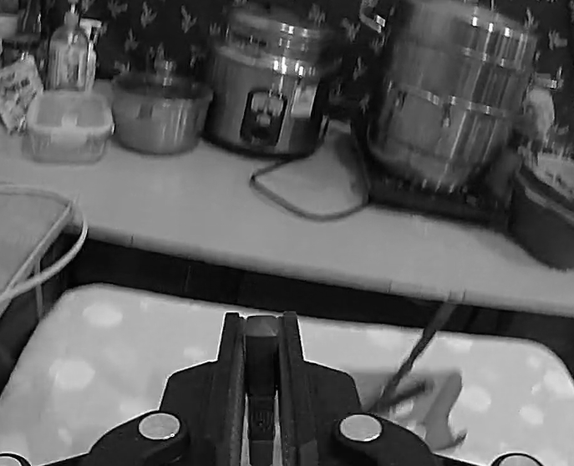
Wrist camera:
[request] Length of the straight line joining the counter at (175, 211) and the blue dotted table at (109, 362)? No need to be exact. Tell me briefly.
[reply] Best guess: 29cm.
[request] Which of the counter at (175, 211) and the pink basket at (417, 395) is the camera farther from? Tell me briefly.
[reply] That would be the counter.
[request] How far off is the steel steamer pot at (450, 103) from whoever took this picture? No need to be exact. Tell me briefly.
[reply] The camera is 79cm from the steel steamer pot at (450, 103).
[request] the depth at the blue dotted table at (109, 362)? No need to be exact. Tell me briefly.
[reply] 51cm from the camera.
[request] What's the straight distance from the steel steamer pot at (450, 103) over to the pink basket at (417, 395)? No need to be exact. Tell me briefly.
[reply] It's about 54cm.
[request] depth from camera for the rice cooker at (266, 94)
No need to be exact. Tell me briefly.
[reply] Depth: 88cm.
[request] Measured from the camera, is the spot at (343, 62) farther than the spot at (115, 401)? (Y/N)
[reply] Y
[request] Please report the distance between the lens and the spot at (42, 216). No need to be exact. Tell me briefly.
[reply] About 60cm.
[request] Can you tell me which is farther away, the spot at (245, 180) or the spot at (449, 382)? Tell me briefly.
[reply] That's the spot at (245, 180).
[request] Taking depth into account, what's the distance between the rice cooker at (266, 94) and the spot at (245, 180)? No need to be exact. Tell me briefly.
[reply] roughly 16cm
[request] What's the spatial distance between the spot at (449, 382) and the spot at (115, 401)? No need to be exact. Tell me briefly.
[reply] My estimate is 31cm.
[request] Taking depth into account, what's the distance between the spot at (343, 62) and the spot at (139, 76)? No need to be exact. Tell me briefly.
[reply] That's roughly 49cm.
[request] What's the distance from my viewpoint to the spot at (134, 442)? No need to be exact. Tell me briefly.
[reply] Approximately 8cm.
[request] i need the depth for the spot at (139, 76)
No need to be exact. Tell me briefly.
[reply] I'd estimate 87cm.
